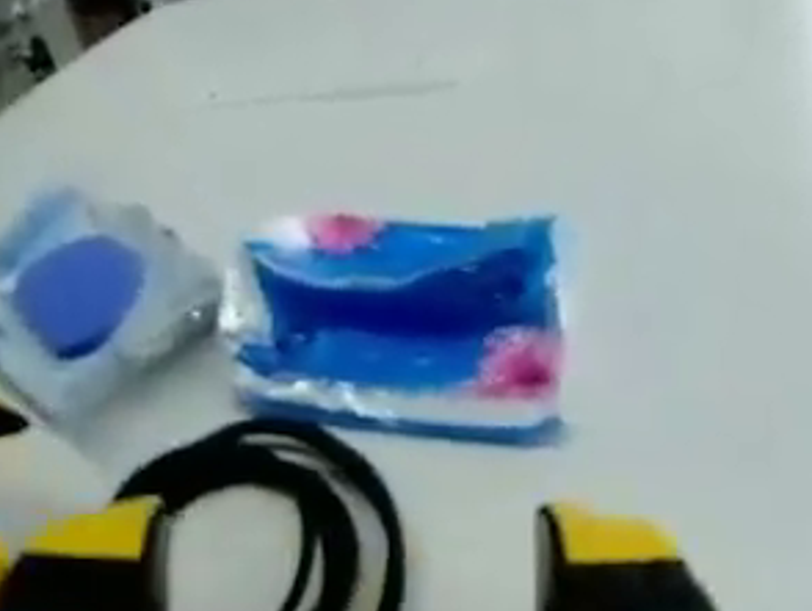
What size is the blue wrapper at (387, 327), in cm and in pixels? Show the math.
True size ≈ 13.2 cm
Edge pixels: (222, 323), (561, 332)
Apparent size = √((561 − 222)² + (332 − 323)²) = 339 px
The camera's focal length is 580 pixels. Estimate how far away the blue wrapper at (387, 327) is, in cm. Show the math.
Depth = focal length × true size ÷ apparent size = 580 × 13.2 ÷ 339 = 22.6 cm
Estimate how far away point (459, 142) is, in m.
0.342
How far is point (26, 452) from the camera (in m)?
0.227
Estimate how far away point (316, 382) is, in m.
0.217
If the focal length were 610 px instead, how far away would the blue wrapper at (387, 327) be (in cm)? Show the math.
Depth = focal length × true size ÷ apparent size = 610 × 13.2 ÷ 339 = 23.8 cm
